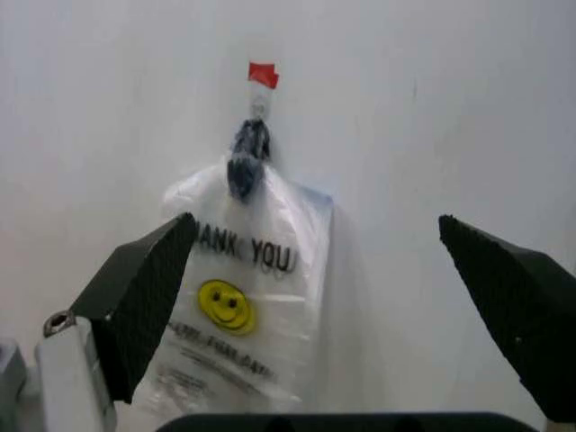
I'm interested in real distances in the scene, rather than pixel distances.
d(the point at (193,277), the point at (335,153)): 30cm
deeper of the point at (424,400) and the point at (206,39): the point at (206,39)
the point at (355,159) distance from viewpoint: 49cm
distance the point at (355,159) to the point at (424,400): 31cm
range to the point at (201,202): 54cm
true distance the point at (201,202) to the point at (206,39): 24cm
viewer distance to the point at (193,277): 54cm
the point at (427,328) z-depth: 47cm
